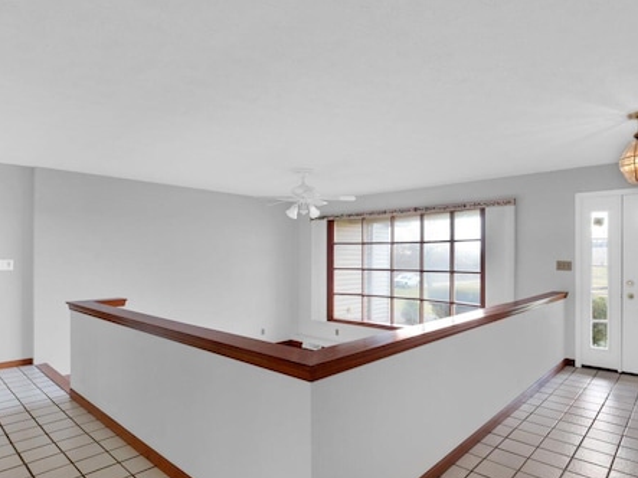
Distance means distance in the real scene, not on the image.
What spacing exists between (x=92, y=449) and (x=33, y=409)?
3.60 feet

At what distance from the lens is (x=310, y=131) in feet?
11.4

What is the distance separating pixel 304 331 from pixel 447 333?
532 centimetres

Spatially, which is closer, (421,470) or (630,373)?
(421,470)

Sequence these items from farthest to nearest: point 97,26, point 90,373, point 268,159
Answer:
point 268,159, point 90,373, point 97,26

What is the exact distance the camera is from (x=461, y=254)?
578cm

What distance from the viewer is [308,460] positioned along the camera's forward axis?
1590mm

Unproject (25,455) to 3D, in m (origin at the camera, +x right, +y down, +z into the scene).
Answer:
(-1.82, 1.34, 2.59)

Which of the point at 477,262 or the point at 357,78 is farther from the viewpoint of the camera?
the point at 477,262

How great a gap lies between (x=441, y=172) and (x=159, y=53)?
11.7 feet

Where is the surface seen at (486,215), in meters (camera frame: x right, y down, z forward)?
(2.11, -0.29, 5.42)

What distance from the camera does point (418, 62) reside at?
89.7 inches

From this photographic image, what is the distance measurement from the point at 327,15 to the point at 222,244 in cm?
511

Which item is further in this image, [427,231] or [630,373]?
[427,231]

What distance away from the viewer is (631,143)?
3.45 m

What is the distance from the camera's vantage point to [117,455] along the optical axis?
2.59 m

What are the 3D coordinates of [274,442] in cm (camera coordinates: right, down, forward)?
(-19, 85, 174)

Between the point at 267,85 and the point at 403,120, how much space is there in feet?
3.65

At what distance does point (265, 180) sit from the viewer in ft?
18.2

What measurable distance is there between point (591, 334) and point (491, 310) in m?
2.22

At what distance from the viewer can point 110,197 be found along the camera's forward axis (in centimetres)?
533

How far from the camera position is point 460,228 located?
5784 mm

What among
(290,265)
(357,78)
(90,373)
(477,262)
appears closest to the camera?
(357,78)
